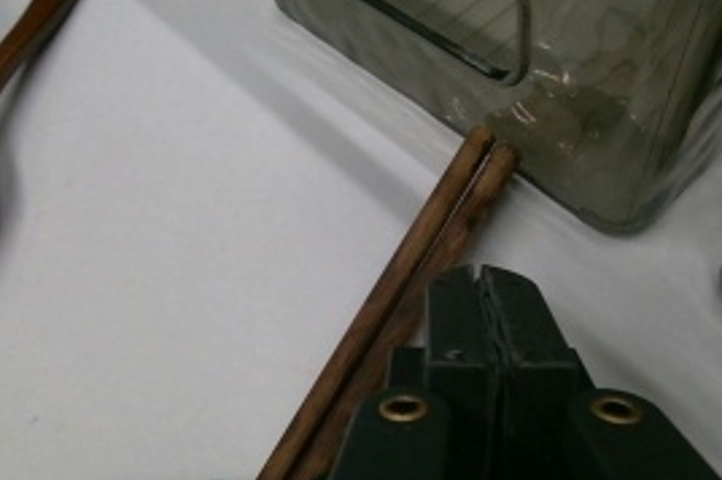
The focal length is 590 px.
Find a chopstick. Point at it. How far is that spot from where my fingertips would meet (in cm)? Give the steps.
Where the fingertips would meet: at (463, 304), depth ≈ 11.2 cm
Chopstick: at (478, 171), depth ≈ 14.6 cm
Forward = object depth - fingertip depth = 14.6 - 11.2 = 3.4 cm
Right of the fingertips ≈ 0.6 cm
Down from the fingertips ≈ -3.1 cm
Straight-line distance = √(forward² + right² + down²) = √(3.4² + 0.6² + (-3.1)²) = 4.6 cm
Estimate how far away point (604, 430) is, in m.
0.063
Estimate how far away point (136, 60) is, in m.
0.202
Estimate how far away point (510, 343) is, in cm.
7.5
